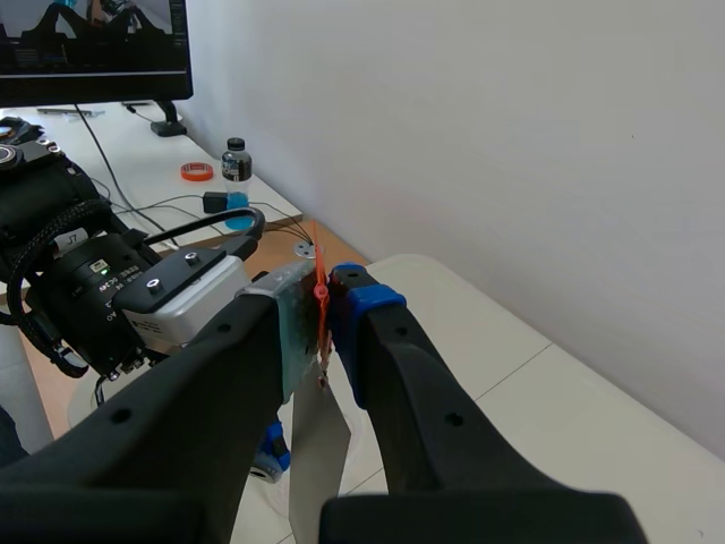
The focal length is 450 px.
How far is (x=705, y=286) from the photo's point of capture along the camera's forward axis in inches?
22.12

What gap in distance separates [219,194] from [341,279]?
1.138 metres

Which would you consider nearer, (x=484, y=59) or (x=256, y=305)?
(x=256, y=305)

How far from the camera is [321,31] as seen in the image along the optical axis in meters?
0.977

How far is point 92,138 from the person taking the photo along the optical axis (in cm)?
144.5

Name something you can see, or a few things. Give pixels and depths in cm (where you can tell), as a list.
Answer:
- orange handle (320,297): 12.4 cm
- plate (317,453)

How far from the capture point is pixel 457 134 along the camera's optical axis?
31.01 inches

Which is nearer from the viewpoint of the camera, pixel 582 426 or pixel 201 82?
pixel 582 426

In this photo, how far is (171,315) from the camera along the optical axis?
163 mm

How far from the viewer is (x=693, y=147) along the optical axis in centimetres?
52.9

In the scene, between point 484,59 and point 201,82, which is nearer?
point 484,59

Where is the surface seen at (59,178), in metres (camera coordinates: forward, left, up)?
(0.238, 0.168, 0.050)

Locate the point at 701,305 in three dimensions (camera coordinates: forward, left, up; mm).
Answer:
(572, -436, -47)

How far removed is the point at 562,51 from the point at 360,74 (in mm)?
438

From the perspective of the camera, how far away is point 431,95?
80.6 centimetres

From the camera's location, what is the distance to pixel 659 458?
0.481m

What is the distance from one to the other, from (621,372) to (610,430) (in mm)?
218

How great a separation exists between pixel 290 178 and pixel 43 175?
1.063 m
